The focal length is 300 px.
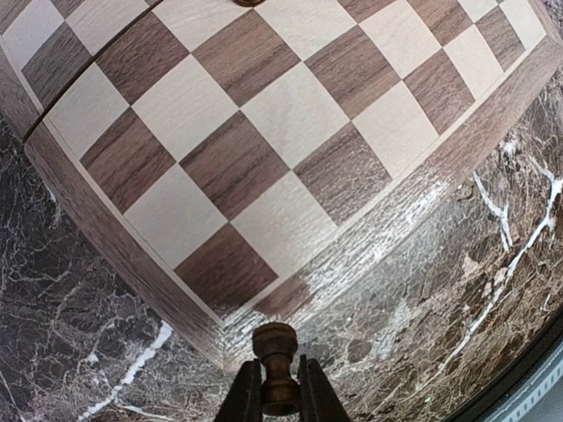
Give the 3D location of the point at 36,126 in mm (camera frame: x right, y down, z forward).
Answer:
(-102, -37, 98)

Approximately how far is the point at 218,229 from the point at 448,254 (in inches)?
5.07

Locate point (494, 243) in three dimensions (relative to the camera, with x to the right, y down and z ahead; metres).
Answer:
(0.141, 0.020, 0.156)

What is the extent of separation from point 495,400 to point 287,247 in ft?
0.866

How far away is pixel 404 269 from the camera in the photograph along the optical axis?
152 mm

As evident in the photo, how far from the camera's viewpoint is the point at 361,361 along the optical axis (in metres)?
0.160

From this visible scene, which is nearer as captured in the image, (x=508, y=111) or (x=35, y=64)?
(x=35, y=64)

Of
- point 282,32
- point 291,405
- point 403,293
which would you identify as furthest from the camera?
point 403,293

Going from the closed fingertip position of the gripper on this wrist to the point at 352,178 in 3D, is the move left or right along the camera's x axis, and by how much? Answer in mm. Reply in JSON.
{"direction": "right", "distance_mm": 28}

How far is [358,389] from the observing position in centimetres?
16.4

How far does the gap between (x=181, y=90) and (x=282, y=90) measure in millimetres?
38

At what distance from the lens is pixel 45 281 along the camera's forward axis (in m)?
0.135

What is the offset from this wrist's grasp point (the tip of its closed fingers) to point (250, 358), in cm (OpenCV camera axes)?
(-1.3, 1.2, 3.3)

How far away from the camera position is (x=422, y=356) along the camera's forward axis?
16.5 centimetres

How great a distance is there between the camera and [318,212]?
11.6 cm

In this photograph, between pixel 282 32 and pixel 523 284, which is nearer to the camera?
pixel 282 32

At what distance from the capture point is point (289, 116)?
0.357ft

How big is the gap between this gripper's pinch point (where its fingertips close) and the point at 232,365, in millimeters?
42

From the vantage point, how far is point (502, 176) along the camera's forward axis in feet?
0.488

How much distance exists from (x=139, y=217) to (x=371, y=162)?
9.4cm

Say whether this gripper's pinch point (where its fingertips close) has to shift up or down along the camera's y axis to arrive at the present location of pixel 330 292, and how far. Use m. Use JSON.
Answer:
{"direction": "up", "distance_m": 0.020}

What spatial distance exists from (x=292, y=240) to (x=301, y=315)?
0.034 metres

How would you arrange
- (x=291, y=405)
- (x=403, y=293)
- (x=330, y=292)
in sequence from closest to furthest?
(x=291, y=405) < (x=330, y=292) < (x=403, y=293)

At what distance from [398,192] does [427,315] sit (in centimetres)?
9.1

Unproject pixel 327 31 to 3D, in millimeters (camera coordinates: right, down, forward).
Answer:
(21, -72, 104)

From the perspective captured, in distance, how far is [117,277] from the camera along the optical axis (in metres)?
0.139

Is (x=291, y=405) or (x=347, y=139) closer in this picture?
(x=291, y=405)
